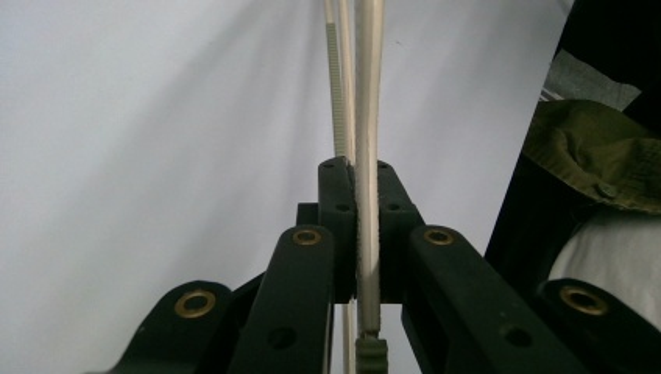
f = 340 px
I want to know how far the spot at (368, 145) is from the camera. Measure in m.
about 0.080 meters
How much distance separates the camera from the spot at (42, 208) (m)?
about 0.160 meters
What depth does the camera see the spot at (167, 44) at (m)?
about 0.203 meters
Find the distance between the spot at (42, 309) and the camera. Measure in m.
about 0.147 meters
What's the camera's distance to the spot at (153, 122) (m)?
about 0.185 meters
